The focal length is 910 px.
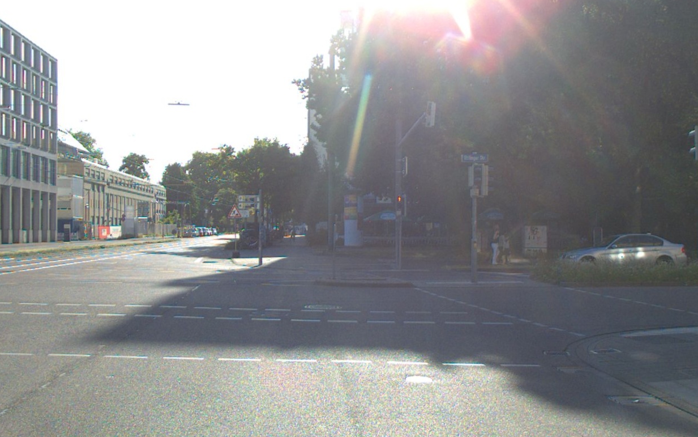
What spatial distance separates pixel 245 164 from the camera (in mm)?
76329

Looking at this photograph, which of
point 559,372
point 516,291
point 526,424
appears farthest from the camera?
point 516,291

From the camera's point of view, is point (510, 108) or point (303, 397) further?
point (510, 108)

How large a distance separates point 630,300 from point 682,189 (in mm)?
23100

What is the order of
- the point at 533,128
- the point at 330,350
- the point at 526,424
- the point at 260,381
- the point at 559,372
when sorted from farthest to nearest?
the point at 533,128
the point at 330,350
the point at 559,372
the point at 260,381
the point at 526,424

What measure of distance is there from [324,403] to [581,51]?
123ft

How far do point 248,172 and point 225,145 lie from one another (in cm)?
373

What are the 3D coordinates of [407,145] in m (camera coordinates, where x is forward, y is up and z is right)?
(45.78, 3.45, 2.94)

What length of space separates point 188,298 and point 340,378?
1065 cm

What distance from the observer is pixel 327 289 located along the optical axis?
2302 centimetres

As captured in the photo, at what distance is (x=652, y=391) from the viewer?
9711mm

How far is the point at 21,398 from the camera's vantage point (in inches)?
325

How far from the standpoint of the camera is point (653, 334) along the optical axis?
1429 cm

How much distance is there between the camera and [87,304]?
60.1 feet

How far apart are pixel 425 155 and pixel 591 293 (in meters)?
23.0

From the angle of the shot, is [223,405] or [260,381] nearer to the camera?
[223,405]

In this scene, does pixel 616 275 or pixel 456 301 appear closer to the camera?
pixel 456 301

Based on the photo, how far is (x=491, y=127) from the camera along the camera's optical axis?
4358 centimetres

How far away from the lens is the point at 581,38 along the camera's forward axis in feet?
142

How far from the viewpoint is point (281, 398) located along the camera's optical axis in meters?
8.51

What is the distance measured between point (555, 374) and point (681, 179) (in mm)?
34237

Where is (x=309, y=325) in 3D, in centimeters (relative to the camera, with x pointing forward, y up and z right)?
(1539, -172, -67)

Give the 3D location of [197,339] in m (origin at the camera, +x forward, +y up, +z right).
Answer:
(13.10, -1.66, -2.17)
